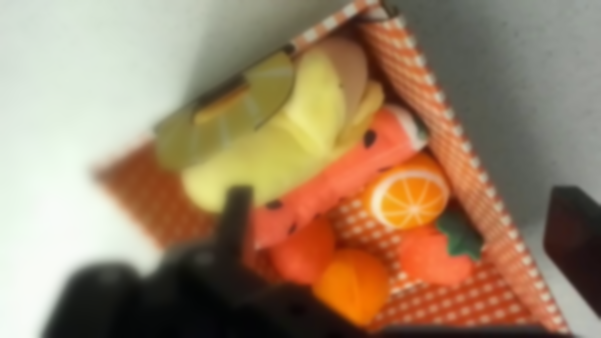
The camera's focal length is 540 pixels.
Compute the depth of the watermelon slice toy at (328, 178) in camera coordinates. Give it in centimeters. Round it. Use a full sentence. The camera is separated from the watermelon slice toy at (328, 178) by 33 cm.
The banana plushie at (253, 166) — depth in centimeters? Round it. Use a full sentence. The banana plushie at (253, 166) has a depth from the camera of 28 cm.
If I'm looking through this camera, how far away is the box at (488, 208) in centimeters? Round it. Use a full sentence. The distance between the lens and the box at (488, 208) is 30 cm.
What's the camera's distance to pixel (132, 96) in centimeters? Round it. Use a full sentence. The photo places pixel (132, 96) at a depth of 37 cm.
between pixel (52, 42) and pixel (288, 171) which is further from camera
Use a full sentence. When pixel (52, 42) and pixel (288, 171) are compared by camera distance, the farther is pixel (52, 42).
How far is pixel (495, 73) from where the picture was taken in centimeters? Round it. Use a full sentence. From where the picture was taken, pixel (495, 73) is about 35 cm away.
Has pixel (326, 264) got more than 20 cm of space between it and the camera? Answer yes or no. yes
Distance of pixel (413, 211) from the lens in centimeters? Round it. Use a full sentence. The depth at pixel (413, 211) is 35 cm.
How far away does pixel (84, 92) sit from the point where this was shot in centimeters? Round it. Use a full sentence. From where the picture was taken, pixel (84, 92) is about 37 cm away.
